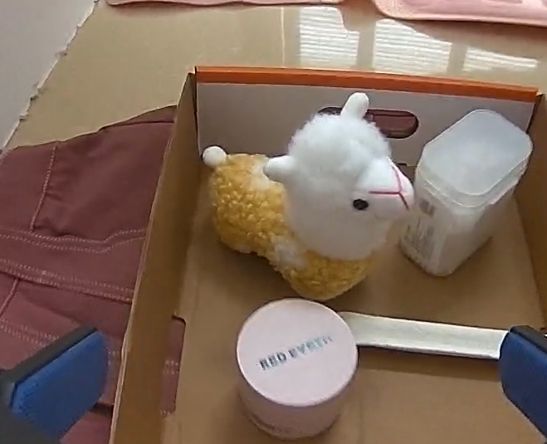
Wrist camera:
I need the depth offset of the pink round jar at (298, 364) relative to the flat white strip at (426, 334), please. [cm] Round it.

-5

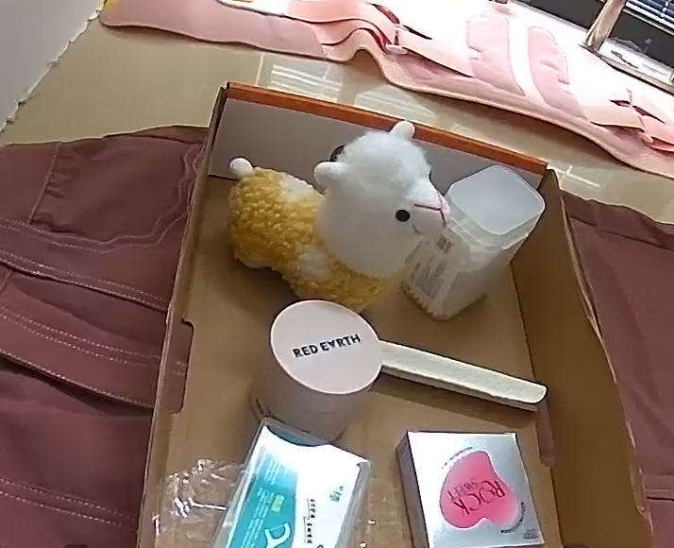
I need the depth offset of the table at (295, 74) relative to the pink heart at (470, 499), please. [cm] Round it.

26

